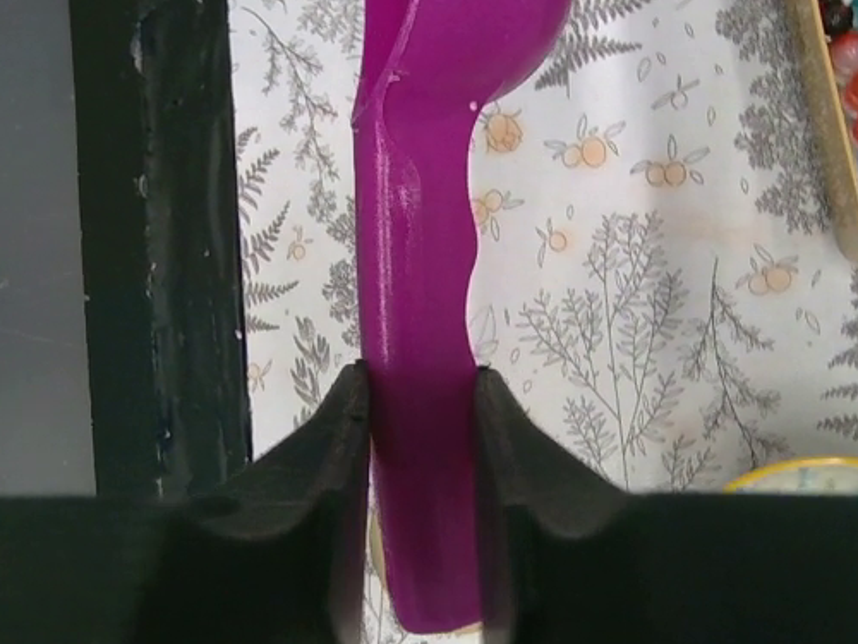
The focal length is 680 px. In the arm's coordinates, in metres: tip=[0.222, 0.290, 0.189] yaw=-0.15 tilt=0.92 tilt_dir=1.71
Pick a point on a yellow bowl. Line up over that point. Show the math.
Yellow bowl: at (805, 476)
Where the gripper would land: (428, 383)
Offset right in the picture ~ 0.093 m
Offset up in the picture ~ -0.044 m
Picture right, in the arm's axes = (cos(yaw), sin(yaw)) = (cos(-0.15), sin(-0.15)) = (0.989, -0.149)
Picture up, in the arm's axes = (-sin(yaw), cos(yaw)) = (0.149, 0.989)
Move = offset right * picture right + offset up * picture up = 0.093 * (0.989, -0.149) + (-0.044) * (0.149, 0.989) = (0.085, -0.057) m
Goal = tip + move = (0.222, 0.290) + (0.085, -0.057) = (0.307, 0.233) m
Distance to move = sqrt(0.085**2 + (-0.057)**2) = 0.102 m
Lined up before the move (within 0.02 m)? 0.102 >= 0.02, so no
